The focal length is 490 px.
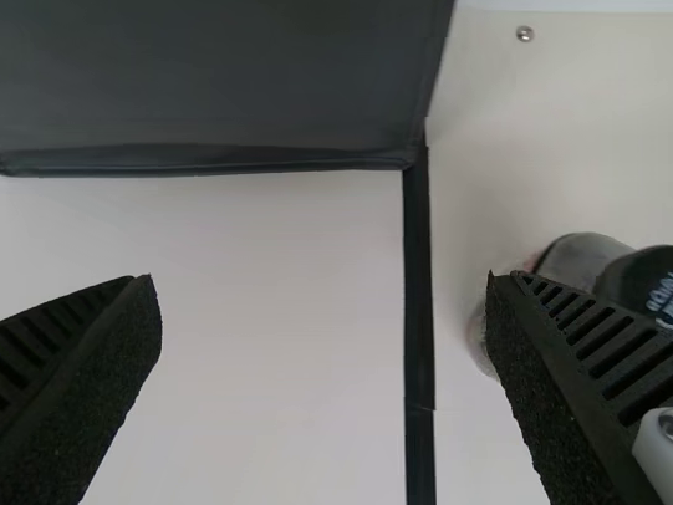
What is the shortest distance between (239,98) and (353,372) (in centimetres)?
17.5

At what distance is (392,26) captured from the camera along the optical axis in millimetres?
202

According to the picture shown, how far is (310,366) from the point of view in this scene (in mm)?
310

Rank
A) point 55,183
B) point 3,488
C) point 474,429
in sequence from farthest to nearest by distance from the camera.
1. point 55,183
2. point 474,429
3. point 3,488

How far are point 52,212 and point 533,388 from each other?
0.346 metres

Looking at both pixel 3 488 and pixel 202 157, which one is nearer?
pixel 3 488

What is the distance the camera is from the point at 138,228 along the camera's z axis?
0.336 metres

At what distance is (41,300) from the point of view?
326 millimetres

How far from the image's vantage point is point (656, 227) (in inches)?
12.77

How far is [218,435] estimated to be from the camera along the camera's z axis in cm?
30.1

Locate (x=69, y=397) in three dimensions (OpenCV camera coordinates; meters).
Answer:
(-0.042, 0.023, 0.078)

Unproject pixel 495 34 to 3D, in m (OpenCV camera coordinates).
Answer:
(0.121, -0.165, 0.364)

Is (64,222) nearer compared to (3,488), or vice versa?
(3,488)

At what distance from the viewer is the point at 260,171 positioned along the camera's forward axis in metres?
0.338

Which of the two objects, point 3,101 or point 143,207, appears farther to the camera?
point 143,207

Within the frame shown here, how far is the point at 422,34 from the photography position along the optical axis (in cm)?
20.8

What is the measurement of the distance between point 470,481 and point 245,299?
18.0 cm

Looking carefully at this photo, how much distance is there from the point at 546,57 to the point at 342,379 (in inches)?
10.94

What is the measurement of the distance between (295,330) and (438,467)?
0.399 ft

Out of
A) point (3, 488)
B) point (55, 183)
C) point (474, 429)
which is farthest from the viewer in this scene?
point (55, 183)

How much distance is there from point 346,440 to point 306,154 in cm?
18.3

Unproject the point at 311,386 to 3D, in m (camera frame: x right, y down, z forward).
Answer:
(-0.015, 0.084, 0.306)

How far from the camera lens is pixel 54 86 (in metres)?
0.237
